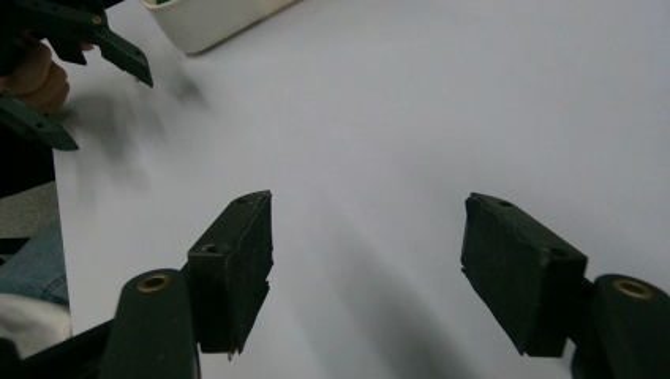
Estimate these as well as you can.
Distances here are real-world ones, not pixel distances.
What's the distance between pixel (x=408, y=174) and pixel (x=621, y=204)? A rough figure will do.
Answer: About 9 cm.
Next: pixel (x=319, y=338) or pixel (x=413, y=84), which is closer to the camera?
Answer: Pixel (x=319, y=338).
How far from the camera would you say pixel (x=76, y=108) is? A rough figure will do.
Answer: About 31 cm.
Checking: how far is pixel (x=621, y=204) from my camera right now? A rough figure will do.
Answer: About 14 cm.
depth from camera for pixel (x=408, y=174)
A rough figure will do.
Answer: About 17 cm.
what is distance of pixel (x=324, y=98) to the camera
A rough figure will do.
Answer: About 23 cm.
